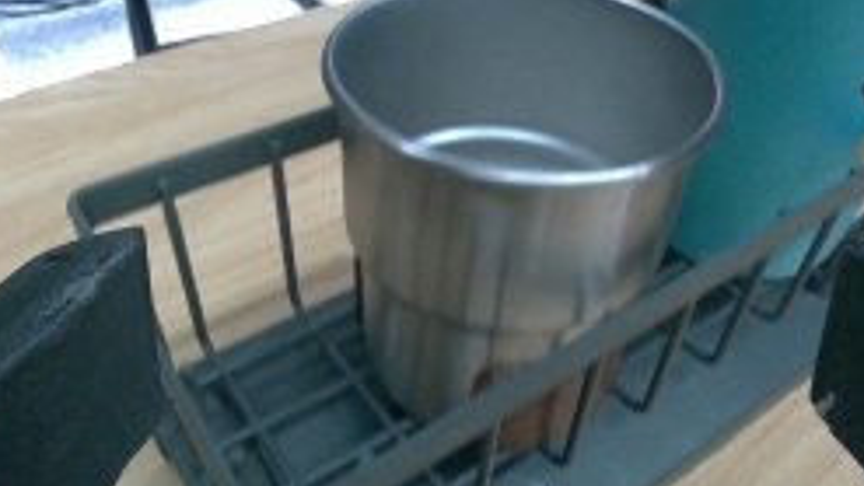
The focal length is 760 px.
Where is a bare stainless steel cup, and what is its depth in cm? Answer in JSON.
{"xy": [526, 92], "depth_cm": 19.3}
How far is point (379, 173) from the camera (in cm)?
13.4
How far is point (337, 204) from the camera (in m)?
0.32
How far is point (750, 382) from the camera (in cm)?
23.5
